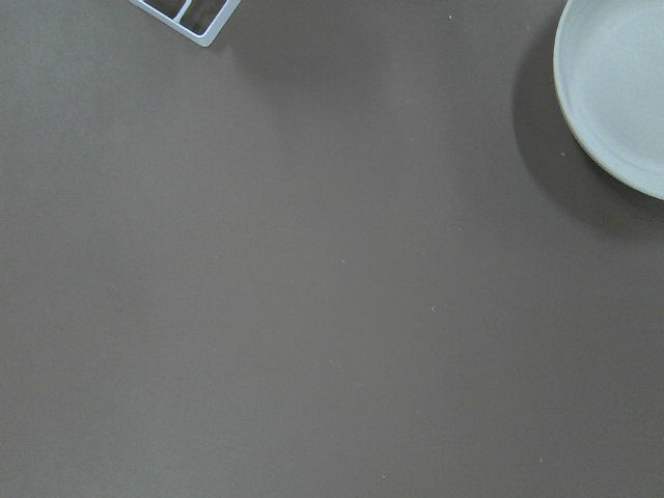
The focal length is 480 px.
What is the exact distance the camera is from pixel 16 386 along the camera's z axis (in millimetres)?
356

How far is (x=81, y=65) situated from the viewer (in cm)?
37.7

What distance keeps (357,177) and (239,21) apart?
0.155 meters

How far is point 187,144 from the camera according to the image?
1.209ft

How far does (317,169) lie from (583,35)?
22.1 cm

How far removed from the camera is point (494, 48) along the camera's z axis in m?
0.368

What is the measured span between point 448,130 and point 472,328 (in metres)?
0.148

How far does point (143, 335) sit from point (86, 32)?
242 millimetres

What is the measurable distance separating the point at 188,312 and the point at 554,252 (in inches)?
10.73

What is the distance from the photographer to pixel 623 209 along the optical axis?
1.163ft

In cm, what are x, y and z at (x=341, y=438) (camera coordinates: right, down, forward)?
(0.7, 13.4, 34.6)

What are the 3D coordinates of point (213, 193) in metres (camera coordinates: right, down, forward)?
(-0.090, -0.044, 0.365)

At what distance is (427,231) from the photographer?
357 mm

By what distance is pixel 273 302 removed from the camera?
0.356 meters

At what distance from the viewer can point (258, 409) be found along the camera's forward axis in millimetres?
350

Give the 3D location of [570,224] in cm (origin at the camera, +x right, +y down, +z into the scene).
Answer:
(17.4, -2.0, 35.4)

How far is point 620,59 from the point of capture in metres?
0.362

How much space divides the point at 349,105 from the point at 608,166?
0.188 metres

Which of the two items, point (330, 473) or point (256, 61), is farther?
point (256, 61)

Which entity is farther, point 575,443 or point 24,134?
point 24,134

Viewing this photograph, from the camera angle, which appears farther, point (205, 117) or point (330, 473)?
point (205, 117)
